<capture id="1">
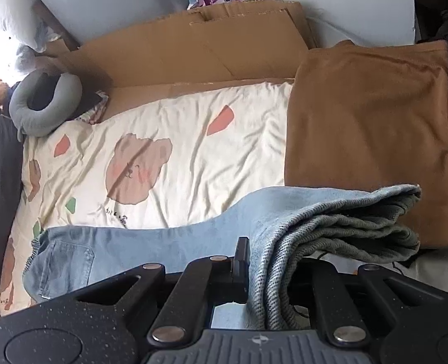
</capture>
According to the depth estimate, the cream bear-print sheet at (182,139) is 29.2 in from the camera.
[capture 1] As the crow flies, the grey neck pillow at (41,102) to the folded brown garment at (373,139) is 42.7 in.
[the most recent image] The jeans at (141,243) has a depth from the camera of 25.1 in.
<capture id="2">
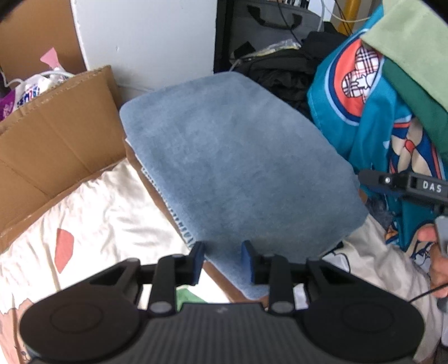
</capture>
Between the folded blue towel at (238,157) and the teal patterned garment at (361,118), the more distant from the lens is the teal patterned garment.
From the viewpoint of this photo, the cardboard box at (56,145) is 10.7 in away.
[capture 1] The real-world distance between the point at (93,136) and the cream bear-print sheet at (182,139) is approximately 14.7 in.
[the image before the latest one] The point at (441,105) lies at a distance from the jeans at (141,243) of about 25.1 in.
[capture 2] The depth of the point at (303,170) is 9.4 in.
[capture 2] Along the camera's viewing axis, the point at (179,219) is 7.5 in out.
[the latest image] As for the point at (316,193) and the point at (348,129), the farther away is the point at (348,129).
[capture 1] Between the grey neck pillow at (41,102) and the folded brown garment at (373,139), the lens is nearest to the folded brown garment.
